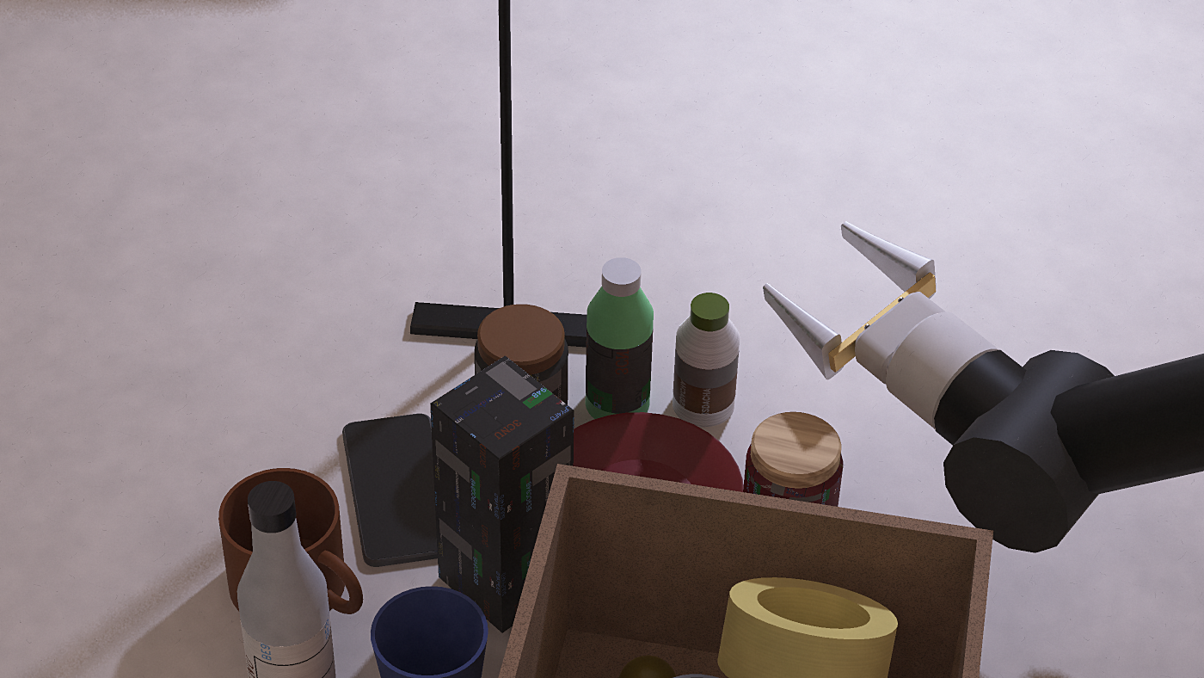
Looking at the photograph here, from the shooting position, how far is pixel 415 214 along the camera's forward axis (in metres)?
2.098

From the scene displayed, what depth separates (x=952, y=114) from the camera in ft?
7.241

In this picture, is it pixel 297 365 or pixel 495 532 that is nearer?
pixel 495 532

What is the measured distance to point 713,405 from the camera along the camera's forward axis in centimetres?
190.8

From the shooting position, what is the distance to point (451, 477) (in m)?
1.709

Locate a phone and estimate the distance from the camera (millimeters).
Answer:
(393,488), 1862 millimeters

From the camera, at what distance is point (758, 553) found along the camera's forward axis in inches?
65.92

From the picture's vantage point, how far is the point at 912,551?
164.3 cm

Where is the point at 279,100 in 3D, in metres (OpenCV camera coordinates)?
(-0.294, -0.218, 2.205)

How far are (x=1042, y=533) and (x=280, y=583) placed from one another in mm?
520

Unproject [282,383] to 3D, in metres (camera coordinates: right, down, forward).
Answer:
(-0.258, 0.036, 1.951)

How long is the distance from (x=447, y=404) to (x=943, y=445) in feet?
1.474

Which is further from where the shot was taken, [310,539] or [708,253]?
[708,253]

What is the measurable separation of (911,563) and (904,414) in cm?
30.3

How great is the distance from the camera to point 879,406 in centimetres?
194.4

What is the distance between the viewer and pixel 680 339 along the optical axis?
1.880 meters

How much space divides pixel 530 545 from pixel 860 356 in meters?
0.277

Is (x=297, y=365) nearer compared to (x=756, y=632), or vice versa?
(x=756, y=632)
